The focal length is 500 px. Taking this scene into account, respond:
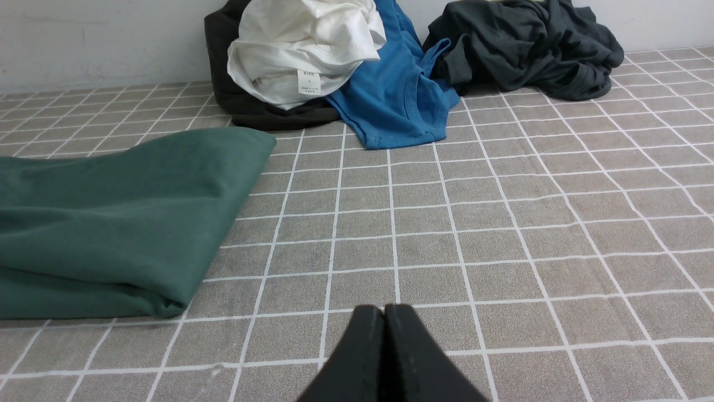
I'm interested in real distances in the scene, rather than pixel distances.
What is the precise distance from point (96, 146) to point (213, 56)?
181 mm

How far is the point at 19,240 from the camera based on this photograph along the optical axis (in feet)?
1.122

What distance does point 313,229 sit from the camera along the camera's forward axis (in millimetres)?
418

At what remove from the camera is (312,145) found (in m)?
0.548

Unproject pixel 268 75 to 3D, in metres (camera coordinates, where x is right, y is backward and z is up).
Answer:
(-0.114, -0.581, 0.154)

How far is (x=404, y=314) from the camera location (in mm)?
108

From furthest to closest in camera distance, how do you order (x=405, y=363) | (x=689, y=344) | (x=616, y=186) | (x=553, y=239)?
1. (x=616, y=186)
2. (x=553, y=239)
3. (x=689, y=344)
4. (x=405, y=363)

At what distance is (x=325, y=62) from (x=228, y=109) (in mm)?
137

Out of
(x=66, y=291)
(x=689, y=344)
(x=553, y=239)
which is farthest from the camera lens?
(x=553, y=239)

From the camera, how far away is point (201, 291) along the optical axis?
0.366 meters

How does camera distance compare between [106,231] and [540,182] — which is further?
[540,182]

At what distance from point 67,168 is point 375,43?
353 millimetres

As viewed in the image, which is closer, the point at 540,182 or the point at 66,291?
the point at 66,291

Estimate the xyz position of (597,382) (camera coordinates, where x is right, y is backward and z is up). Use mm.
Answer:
(126, -278, -94)

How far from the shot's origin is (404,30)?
0.651 m

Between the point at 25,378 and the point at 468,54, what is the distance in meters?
0.529

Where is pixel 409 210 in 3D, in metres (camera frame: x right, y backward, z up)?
(0.035, -0.430, 0.000)

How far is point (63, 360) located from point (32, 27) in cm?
62.4

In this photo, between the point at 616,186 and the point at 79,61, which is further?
the point at 79,61

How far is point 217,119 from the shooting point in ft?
2.025

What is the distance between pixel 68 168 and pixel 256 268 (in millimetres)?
226

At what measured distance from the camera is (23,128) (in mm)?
666

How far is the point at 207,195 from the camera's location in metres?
0.404
